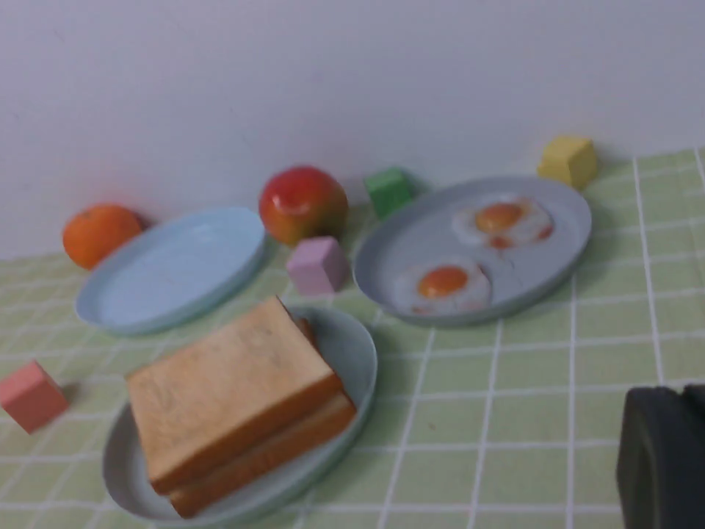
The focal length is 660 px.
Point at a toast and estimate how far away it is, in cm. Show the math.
Position in the image: (238, 384)
Opposite edges: (140, 439), (312, 346)
Size in pixels = sqrt((312 - 140)^2 + (439 - 346)^2) = 196 px
Physical size ≈ 11.4 cm
Depth = focal length * physical size / size in pixels = 660 * 11.4 / 196 = 38.4 cm
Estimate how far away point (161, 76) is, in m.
0.626
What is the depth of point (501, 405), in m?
0.392
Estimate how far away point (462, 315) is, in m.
0.444
